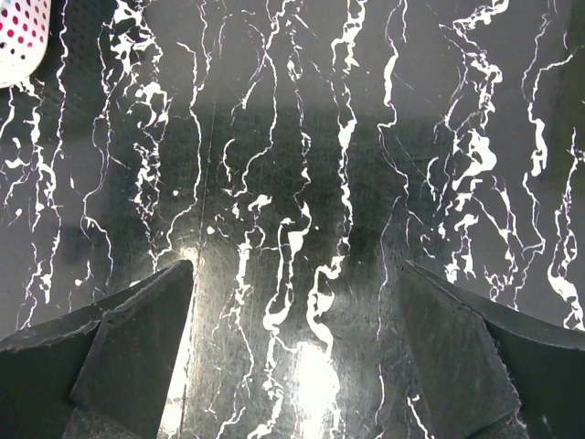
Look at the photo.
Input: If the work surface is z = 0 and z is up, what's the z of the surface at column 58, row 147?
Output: Its height is 0.0 cm.
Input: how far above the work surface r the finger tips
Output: The tips are 18.1 cm up.
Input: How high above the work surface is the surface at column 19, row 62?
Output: It's 2.9 cm up.
